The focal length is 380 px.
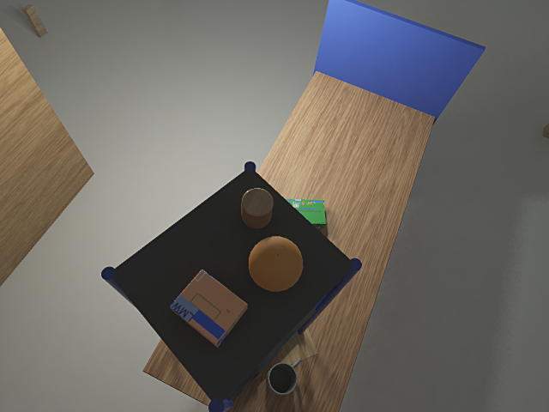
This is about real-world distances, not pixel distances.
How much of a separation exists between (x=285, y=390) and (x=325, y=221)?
0.53 m

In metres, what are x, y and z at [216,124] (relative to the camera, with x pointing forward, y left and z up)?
(2.369, 0.363, 0.513)

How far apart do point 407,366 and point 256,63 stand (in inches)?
82.19

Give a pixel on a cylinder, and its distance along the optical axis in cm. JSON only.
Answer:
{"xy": [256, 208], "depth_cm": 56.8}

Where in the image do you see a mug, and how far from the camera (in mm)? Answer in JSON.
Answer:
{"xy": [282, 378], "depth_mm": 1082}

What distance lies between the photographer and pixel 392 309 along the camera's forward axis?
1.92 meters

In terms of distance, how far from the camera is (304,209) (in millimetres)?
1302

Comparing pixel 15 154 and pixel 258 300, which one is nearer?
pixel 258 300

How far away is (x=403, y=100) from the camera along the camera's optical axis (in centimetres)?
159.4

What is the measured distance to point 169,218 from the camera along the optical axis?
205.1cm

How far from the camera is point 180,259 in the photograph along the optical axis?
572 mm

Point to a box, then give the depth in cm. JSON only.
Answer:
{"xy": [209, 307], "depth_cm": 51.4}

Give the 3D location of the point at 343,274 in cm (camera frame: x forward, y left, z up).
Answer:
(58.1, -10.6, -10.5)

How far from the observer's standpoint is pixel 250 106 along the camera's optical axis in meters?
2.45

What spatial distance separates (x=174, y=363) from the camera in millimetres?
1082

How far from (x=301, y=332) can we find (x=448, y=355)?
111.0cm

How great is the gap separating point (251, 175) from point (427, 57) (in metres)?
1.07

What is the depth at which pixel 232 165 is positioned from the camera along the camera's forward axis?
2.24 metres

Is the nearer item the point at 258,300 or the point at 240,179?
the point at 258,300

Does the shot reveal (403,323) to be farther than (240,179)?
Yes
